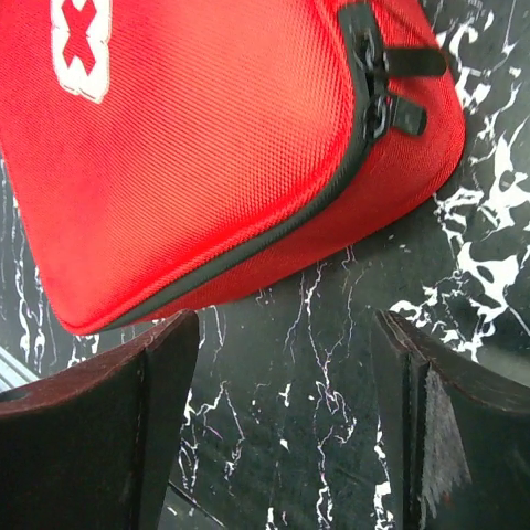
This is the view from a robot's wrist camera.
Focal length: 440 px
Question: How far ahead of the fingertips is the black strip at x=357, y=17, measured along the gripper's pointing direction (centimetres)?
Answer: 5.5 centimetres

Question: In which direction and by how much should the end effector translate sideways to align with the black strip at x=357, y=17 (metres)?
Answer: right: 0.023 metres

